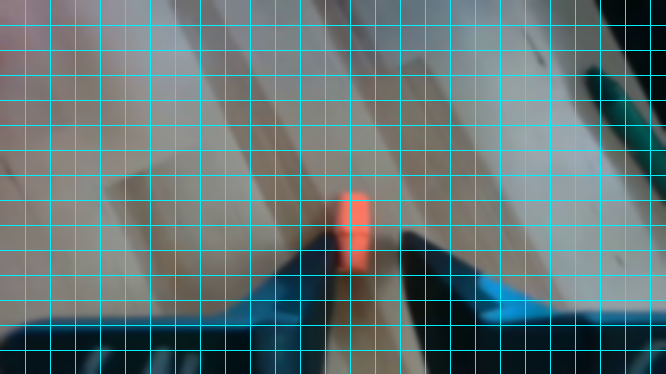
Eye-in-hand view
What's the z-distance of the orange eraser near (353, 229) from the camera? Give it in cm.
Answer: 10 cm
